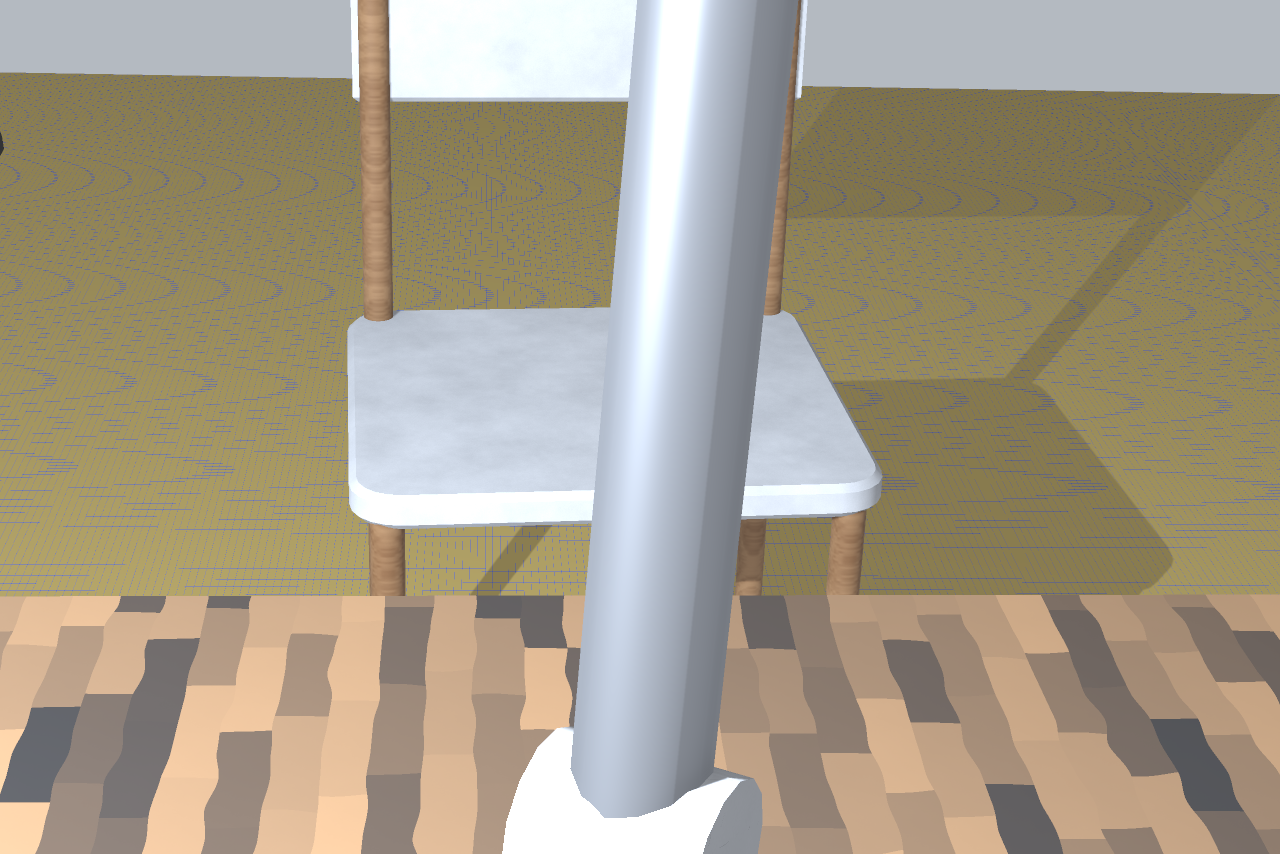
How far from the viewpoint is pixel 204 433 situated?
283.1cm

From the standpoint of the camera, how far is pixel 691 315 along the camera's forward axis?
0.556 meters

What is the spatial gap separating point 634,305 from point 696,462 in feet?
0.153

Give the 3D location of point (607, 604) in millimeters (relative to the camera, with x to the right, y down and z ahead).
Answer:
(-9, 50, 588)

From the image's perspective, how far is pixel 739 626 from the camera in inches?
44.55

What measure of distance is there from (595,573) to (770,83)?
5.83 inches

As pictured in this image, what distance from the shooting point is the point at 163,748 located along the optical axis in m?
1.003

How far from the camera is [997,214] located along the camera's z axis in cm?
384.2

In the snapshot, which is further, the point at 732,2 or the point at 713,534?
the point at 713,534

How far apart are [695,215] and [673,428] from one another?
59mm

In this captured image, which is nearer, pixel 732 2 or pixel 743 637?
pixel 732 2

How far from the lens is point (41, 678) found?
105.7 centimetres

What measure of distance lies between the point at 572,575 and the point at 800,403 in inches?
28.60

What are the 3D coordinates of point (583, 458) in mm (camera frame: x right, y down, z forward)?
(-47, 26, 1712)

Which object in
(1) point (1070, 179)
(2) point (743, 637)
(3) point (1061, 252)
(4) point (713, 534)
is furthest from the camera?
(1) point (1070, 179)

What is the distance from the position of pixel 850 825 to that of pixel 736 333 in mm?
459

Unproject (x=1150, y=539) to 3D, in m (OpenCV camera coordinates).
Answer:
(0.651, 0.143, 2.637)

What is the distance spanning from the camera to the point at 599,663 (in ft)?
1.950

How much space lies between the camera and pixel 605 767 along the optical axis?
60.0 cm

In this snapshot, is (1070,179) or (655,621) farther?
(1070,179)

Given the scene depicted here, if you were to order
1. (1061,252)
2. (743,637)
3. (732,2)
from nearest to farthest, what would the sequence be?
(732,2) < (743,637) < (1061,252)

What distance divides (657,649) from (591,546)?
3.5 centimetres

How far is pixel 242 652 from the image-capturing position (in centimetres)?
108.8
